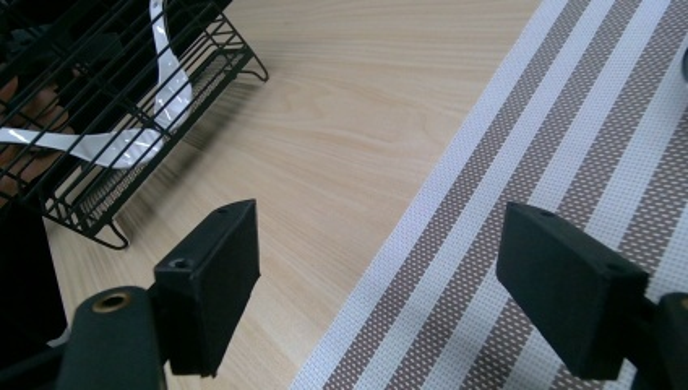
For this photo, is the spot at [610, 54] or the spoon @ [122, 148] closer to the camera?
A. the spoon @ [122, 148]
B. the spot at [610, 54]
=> B. the spot at [610, 54]
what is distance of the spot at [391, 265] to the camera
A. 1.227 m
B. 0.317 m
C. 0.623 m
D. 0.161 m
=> D. 0.161 m
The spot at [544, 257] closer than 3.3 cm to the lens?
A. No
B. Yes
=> A. No
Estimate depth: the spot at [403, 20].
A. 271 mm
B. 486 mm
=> A. 271 mm
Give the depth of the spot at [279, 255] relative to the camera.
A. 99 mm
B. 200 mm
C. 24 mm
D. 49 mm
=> B. 200 mm
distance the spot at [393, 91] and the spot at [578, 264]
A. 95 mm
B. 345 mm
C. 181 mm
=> C. 181 mm
